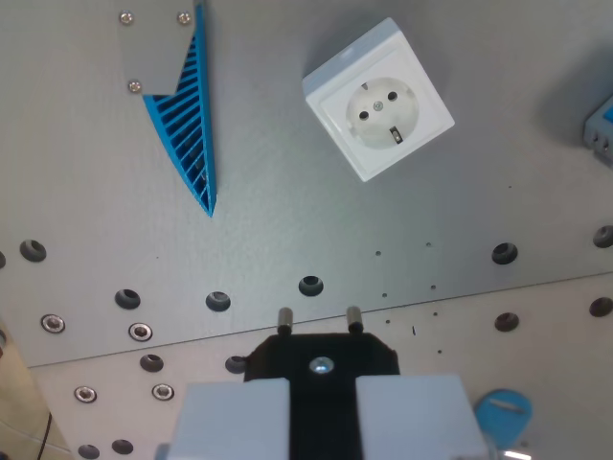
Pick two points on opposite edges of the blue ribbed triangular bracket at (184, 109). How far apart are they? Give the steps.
True size ≈ 3.4 cm
Opposite edges: (148, 111), (208, 108)
Apparent size = √((208 − 148)² + (111 − 108)²) = 60 px
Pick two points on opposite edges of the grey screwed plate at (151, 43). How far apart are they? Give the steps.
True size ≈ 3.5 cm
Opposite edges: (120, 47), (188, 47)
Apparent size = 188 − 120 = 68 px
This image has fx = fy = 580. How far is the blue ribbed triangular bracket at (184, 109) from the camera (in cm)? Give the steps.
Distance = focal length × true size ÷ apparent size = 580 × 3.4 ÷ 60 = 32.9 cm
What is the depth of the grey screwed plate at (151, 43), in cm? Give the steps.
Distance = focal length × true size ÷ apparent size = 580 × 3.5 ÷ 68 = 29.9 cm
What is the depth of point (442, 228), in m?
0.40
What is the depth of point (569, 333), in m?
0.45
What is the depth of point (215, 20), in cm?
34.0
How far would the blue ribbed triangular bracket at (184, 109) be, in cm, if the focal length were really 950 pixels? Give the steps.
Distance = focal length × true size ÷ apparent size = 950 × 3.4 ÷ 60 = 53.8 cm
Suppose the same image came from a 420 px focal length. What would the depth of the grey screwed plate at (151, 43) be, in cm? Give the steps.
Distance = focal length × true size ÷ apparent size = 420 × 3.5 ÷ 68 = 21.6 cm
